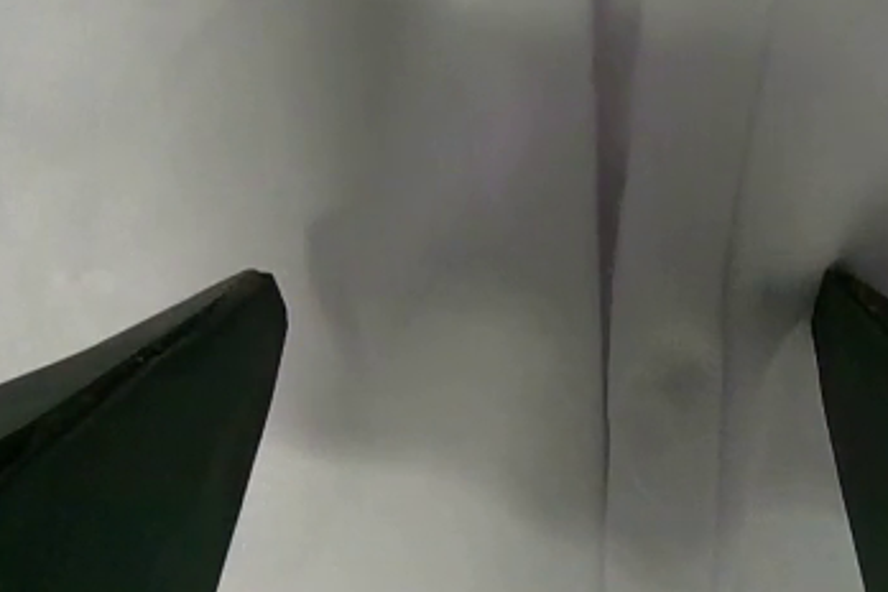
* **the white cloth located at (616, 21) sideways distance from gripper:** 1.0 cm right
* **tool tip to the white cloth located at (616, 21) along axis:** 1.7 cm
